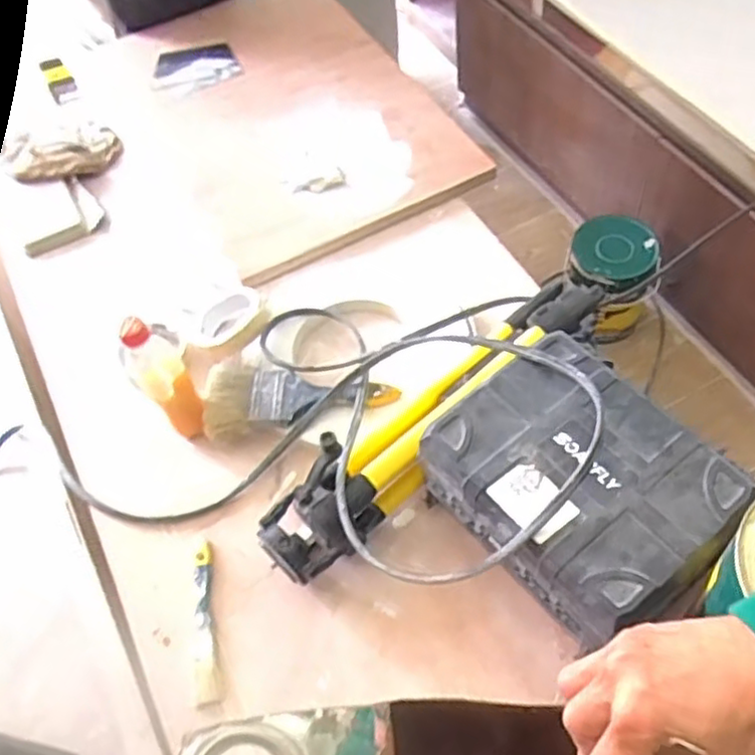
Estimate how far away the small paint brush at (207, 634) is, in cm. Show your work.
Opposite edges: (200, 543), (208, 705)
Physical span across the line of sight: about 16.5 cm
Span in the image = sqrt((208 - 200)^2 + (705 - 543)^2) = 162 px
Focal length: about 710 px
Distance from the camera = focal length * physical span / span in the image = 710 * 16.5 / 162 = 72.3 cm
